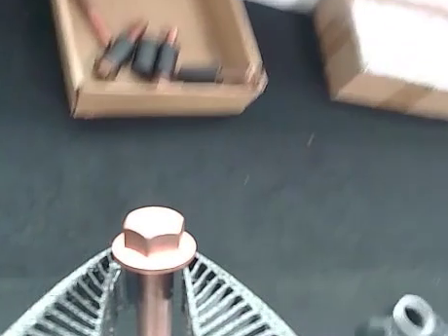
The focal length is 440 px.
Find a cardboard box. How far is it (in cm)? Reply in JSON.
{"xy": [353, 85], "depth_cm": 43.0}
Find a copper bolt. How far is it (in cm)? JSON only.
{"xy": [154, 238], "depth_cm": 11.4}
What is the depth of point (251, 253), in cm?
35.0
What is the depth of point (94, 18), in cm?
34.9
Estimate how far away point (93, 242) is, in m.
0.303
